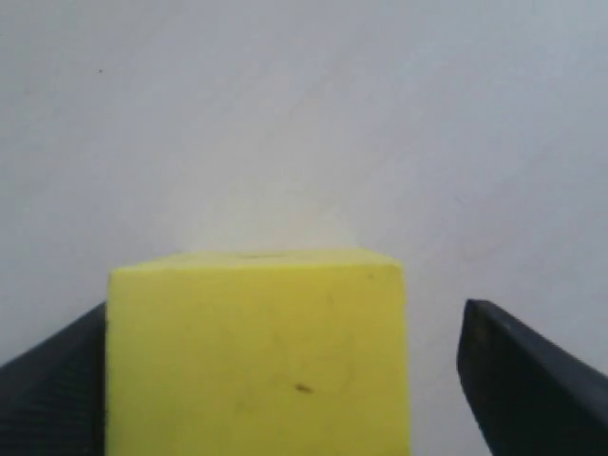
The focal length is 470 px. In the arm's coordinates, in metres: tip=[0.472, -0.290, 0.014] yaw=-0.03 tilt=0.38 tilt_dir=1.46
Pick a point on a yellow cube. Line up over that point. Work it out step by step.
Yellow cube: pixel (245, 353)
Spot straight below the gripper: (308, 331)
Gap right in the picture ≈ -0.014 m
Gap up in the picture ≈ 0.003 m
Picture right, in the arm's axes = (cos(yaw), sin(yaw)) = (cos(-0.03), sin(-0.03)) = (1.000, -0.030)
Picture up, in the arm's axes = (-sin(yaw), cos(yaw)) = (0.030, 1.000)
Move = gap right · picture right + gap up · picture up = -0.014 · (1.000, -0.030) + 0.003 · (0.030, 1.000) = (-0.014, 0.003) m
Goal = tip + move = (0.472, -0.290) + (-0.014, 0.003) = (0.458, -0.287) m
Length of the move = √((-0.014)² + 0.003²) = 0.014 m
Lined up before moving (within 0.02 m)? 0.014 < 0.02, so yes
